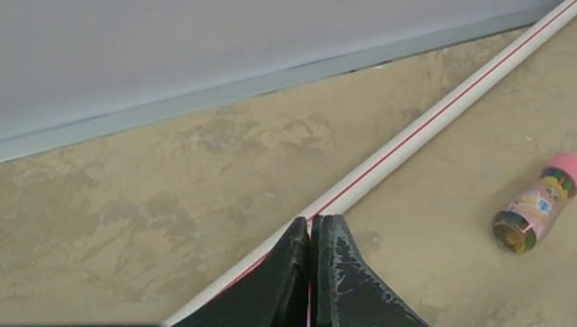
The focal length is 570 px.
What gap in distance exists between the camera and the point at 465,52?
25.90 inches

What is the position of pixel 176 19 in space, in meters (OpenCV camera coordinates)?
(-0.097, -0.126, 0.504)

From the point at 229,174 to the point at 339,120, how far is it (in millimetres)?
129

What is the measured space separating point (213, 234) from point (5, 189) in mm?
180

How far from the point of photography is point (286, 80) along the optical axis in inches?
23.94

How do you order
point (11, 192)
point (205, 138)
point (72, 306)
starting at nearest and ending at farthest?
point (72, 306) → point (11, 192) → point (205, 138)

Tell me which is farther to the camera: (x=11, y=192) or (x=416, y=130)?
(x=416, y=130)

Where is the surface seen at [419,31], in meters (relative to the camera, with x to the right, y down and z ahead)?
(0.157, -0.159, 0.667)

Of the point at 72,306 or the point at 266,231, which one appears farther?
the point at 266,231

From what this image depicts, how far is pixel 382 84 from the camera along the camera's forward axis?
0.618 metres

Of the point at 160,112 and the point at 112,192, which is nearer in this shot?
the point at 112,192

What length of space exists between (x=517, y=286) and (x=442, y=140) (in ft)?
0.542

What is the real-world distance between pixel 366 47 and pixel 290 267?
570 millimetres

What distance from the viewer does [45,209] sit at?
512 mm

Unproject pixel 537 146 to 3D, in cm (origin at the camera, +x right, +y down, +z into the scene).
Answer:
(27.4, -1.8, 60.2)

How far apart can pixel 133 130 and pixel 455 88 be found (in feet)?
1.088

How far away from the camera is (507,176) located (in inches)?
22.80

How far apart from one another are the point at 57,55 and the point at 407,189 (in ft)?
1.101

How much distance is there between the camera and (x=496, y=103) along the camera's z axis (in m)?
0.624

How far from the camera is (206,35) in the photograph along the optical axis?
0.537 meters

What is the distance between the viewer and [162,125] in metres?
0.563

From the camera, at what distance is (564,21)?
2.200ft

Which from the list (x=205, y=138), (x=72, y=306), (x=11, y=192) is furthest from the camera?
(x=205, y=138)
